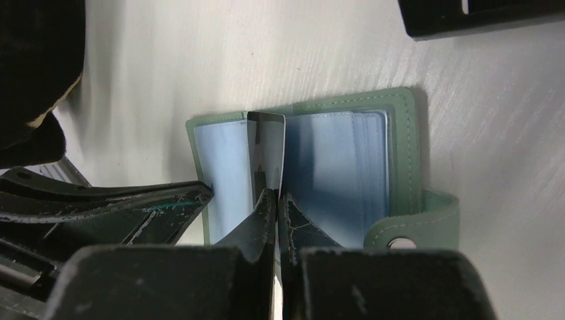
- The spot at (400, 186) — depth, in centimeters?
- 12.1cm
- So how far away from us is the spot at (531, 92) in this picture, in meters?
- 0.092m
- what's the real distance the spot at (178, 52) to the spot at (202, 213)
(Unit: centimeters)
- 12.3cm
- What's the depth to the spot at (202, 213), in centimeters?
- 22.6cm
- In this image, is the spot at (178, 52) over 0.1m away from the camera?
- yes
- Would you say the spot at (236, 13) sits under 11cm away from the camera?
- no
